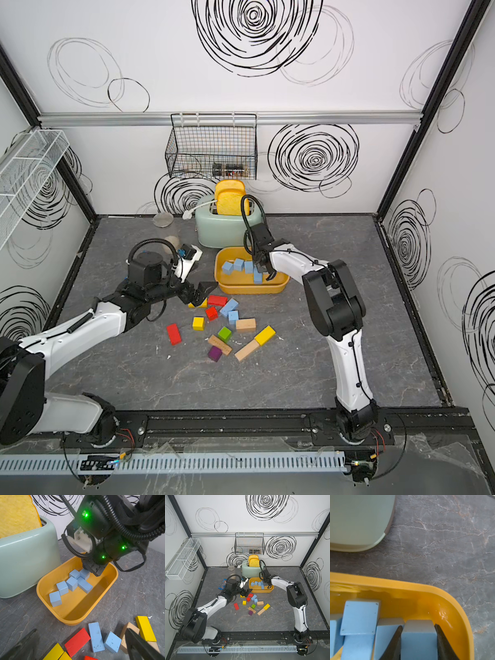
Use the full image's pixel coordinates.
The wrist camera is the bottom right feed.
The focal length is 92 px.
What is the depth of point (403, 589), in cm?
7.0
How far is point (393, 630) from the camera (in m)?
0.096
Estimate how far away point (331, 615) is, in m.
0.100
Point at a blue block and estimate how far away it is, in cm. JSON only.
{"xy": [418, 642], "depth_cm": 7.4}
